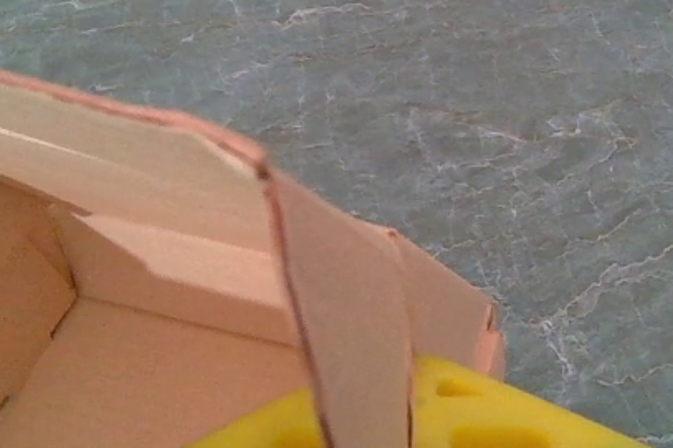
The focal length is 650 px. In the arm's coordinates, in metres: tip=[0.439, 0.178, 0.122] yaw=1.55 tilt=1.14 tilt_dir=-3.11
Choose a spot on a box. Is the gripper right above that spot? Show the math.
Box: at (128, 281)
Spot straight below the gripper: (407, 386)
Offset right in the picture ~ -0.101 m
Offset up in the picture ~ 0.066 m
Picture right, in the arm's axes = (cos(yaw), sin(yaw)) = (cos(1.55), sin(1.55)) = (0.021, 1.000)
Picture up, in the arm's axes = (-sin(yaw), cos(yaw)) = (-1.000, 0.021)
Move = offset right * picture right + offset up * picture up = -0.101 * (0.021, 1.000) + 0.066 * (-1.000, 0.021) = (-0.068, -0.100) m
New position = tip + move = (0.439, 0.178) + (-0.068, -0.100) = (0.371, 0.078) m
Distance to move = sqrt((-0.068)**2 + (-0.100)**2) = 0.121 m
Lined up (within 0.02 m)? 0.121 >= 0.02, so no
